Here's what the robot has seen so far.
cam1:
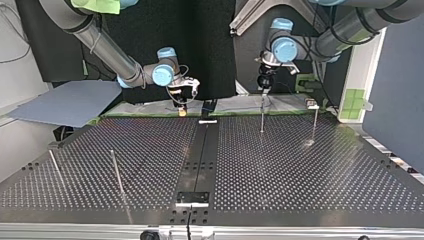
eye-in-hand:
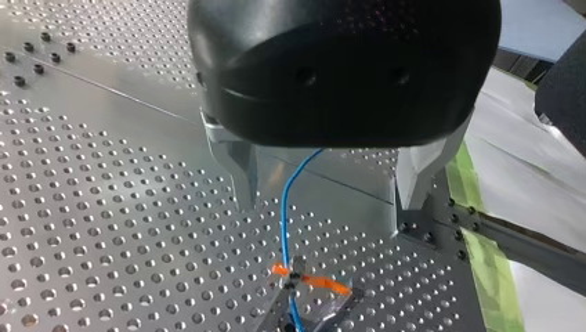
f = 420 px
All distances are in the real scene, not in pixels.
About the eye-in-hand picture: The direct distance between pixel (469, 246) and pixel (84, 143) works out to 42.6 cm.
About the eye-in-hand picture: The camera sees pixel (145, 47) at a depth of 55.0 cm.
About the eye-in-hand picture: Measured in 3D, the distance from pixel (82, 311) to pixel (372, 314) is 23.3 cm.
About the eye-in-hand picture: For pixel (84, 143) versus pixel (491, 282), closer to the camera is pixel (84, 143).
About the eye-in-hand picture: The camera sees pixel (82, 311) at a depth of 28.7 cm.
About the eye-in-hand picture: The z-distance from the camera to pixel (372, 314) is 37.5 cm.
